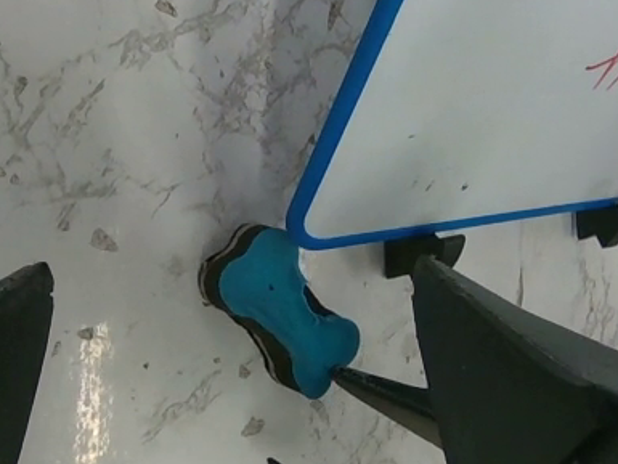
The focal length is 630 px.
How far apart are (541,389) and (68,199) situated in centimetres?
17.0

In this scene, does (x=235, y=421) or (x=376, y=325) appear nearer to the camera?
(x=235, y=421)

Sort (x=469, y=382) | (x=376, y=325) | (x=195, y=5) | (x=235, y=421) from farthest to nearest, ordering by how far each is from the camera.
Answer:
(x=376, y=325) → (x=235, y=421) → (x=195, y=5) → (x=469, y=382)

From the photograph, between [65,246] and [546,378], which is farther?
[65,246]

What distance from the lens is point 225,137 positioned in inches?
9.73

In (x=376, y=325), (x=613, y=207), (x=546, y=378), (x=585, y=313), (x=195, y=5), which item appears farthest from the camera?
(x=585, y=313)

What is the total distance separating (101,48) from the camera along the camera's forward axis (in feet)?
0.702

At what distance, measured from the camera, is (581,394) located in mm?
81

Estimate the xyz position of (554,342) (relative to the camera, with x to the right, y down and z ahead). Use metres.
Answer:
(0.037, 0.017, 0.100)

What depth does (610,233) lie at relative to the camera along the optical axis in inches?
14.53

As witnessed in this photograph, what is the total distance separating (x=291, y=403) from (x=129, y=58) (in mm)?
160

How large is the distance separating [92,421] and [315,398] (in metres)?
0.088

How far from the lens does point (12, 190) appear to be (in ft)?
0.658

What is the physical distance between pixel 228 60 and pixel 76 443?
156 mm

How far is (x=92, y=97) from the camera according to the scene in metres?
0.214

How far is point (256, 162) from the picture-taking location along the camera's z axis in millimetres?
257

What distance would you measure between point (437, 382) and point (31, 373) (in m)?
0.086

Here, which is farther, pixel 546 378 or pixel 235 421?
pixel 235 421

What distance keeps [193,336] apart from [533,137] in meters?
0.163

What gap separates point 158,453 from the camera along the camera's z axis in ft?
0.797

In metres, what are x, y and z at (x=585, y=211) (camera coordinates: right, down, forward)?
(0.156, -0.012, 0.377)

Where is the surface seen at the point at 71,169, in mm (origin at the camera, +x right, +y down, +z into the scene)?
(-83, -22, 212)

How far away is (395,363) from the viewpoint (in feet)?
1.033
